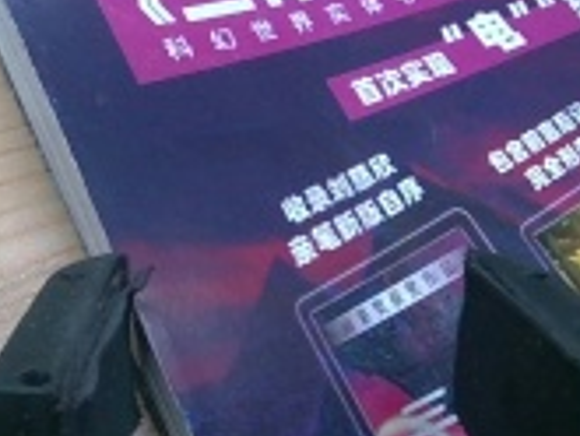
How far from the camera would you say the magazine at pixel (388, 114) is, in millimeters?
147 millimeters
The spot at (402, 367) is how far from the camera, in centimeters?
11.6 centimeters
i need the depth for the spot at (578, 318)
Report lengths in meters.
0.082 meters
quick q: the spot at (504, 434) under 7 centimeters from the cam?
no
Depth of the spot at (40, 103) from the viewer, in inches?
4.8 inches
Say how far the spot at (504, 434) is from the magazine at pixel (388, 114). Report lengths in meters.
0.074 meters
